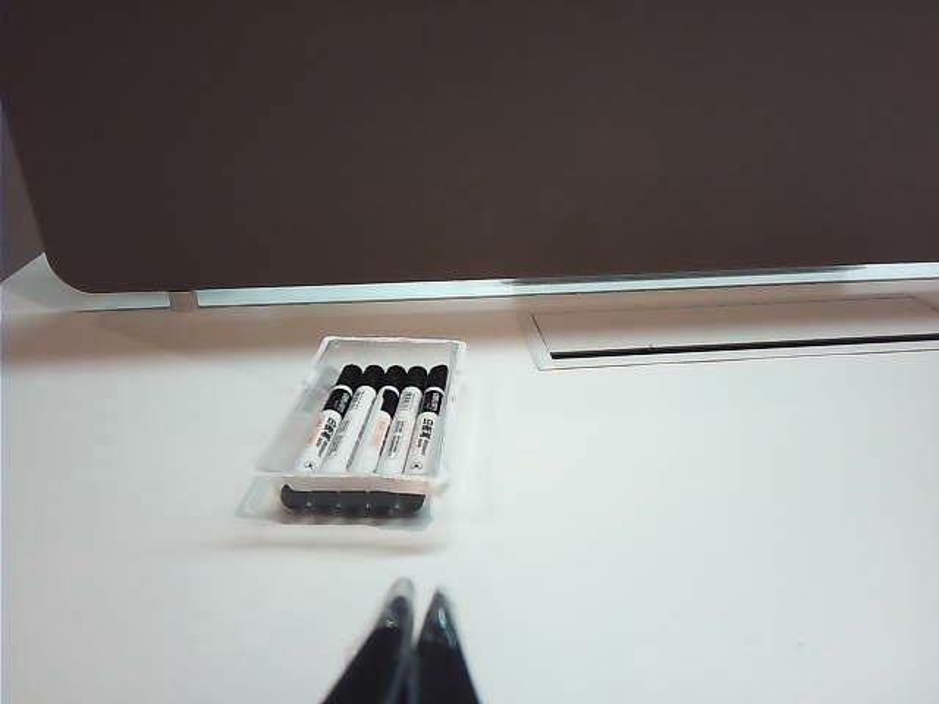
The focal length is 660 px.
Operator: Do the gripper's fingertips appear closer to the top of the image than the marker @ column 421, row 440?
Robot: No.
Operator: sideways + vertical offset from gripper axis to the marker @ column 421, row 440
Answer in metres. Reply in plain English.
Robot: Go 0.029m left and 0.155m down.
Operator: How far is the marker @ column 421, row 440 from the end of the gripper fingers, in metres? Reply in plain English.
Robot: The fingertips are 0.298m from the marker @ column 421, row 440.
